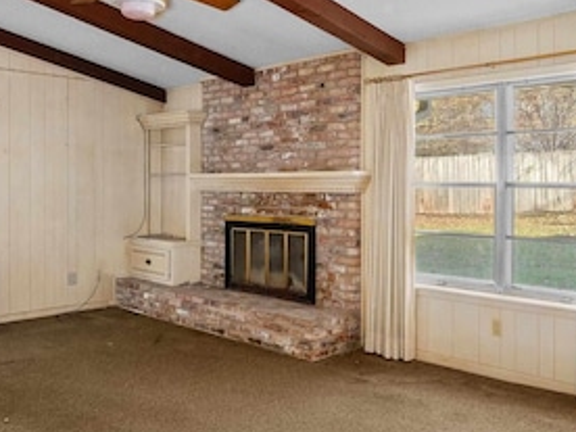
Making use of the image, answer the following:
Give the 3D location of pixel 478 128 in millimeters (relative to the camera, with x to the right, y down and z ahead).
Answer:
(1501, -710, 5081)

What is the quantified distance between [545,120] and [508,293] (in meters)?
1.33

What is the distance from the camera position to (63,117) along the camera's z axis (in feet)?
22.1

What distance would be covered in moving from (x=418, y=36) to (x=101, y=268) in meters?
4.38

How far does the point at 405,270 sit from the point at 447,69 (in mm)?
1625

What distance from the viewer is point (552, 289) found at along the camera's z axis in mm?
4820

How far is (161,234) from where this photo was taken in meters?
7.49

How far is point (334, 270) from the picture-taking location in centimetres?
573

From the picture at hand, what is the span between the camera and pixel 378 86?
5324mm

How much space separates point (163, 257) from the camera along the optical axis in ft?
22.6

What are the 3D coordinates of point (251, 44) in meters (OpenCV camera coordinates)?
(-0.35, -1.59, 5.68)

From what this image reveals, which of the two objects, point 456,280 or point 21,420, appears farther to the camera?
point 456,280

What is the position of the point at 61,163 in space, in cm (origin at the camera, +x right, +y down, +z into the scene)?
(-252, -59, 676)

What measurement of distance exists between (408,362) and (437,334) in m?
0.32

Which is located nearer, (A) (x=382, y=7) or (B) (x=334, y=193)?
(A) (x=382, y=7)

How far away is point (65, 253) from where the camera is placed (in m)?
6.85

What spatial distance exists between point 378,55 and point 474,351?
243 cm

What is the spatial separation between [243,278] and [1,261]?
2.52 m

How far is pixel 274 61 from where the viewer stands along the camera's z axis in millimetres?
6099

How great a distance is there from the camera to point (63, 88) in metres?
6.71

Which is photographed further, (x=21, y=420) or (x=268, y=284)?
(x=268, y=284)

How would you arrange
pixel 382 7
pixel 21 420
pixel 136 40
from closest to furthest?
1. pixel 21 420
2. pixel 382 7
3. pixel 136 40

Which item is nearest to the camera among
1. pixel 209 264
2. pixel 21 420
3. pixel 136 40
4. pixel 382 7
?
pixel 21 420
